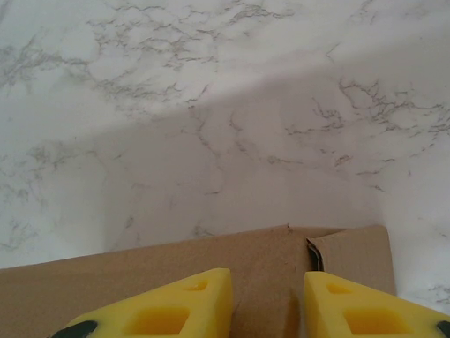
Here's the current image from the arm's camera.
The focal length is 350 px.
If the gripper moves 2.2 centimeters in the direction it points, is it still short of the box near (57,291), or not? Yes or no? Yes.
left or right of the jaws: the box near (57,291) left
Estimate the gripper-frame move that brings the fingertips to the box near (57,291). Left: 9.2 centimeters; down: 4.5 centimeters; forward: 4.0 centimeters.
